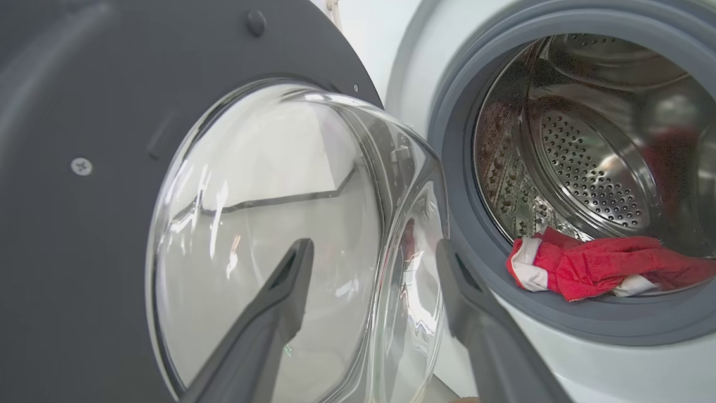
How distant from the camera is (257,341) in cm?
6.1

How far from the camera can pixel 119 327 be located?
0.132m

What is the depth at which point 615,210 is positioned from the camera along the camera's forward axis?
559 millimetres

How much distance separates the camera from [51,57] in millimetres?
117

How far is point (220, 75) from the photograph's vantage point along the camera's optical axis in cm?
17.6

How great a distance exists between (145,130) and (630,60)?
0.621 m

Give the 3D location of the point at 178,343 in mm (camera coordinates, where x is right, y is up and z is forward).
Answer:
(-89, -70, 152)

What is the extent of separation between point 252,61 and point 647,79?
572 mm

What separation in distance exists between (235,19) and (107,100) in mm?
93

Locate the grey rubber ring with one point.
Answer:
[459, 223]

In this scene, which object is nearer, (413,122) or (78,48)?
(78,48)

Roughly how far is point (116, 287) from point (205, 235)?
0.140 ft

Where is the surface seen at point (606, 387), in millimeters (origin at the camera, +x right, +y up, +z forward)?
(263, -197, 314)

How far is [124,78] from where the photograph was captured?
0.136m

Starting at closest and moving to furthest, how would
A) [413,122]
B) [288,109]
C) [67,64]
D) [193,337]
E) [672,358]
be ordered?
[67,64]
[193,337]
[288,109]
[672,358]
[413,122]

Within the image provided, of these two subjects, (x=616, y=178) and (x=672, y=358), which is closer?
(x=672, y=358)

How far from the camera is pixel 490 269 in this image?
1.305 feet

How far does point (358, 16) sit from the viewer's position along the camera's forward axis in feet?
1.326
